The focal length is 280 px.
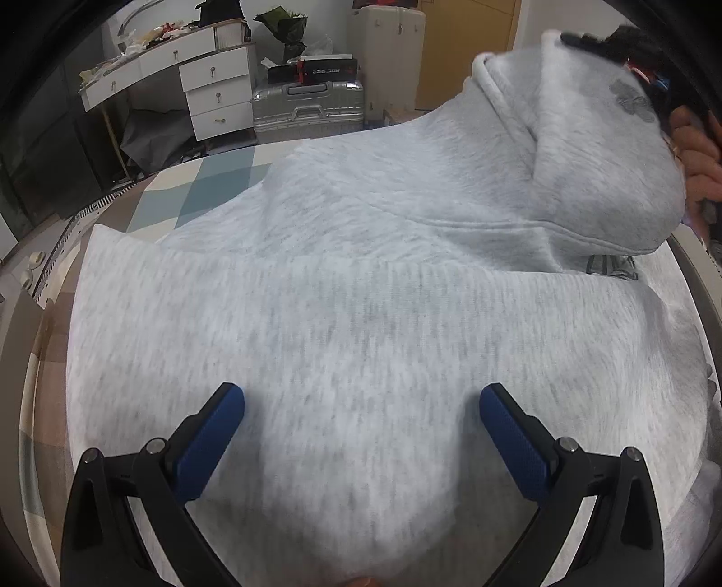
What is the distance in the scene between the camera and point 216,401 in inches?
3.42

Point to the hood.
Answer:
(600, 149)

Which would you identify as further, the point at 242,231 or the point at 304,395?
the point at 242,231

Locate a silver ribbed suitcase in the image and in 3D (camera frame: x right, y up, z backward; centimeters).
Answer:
(307,109), at (-21.5, 79.9, -89.4)

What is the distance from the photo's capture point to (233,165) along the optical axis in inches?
9.43

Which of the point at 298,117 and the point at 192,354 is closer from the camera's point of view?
the point at 192,354

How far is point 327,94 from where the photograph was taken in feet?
2.816

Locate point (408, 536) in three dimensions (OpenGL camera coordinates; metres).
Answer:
(0.019, -0.091, -0.083)

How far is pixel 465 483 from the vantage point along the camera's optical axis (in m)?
0.096

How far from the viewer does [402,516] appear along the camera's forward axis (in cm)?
8.8

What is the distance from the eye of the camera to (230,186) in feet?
0.708

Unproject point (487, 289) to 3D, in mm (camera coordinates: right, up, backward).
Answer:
(66, 10, -135)

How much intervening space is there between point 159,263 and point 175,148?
1.475 m

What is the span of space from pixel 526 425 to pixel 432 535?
0.061m

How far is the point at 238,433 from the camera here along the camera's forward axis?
10.1cm

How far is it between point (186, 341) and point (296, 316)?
5.7cm

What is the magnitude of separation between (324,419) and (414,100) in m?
1.497

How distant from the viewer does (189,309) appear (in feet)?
0.399

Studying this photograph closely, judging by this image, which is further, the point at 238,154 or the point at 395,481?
the point at 238,154
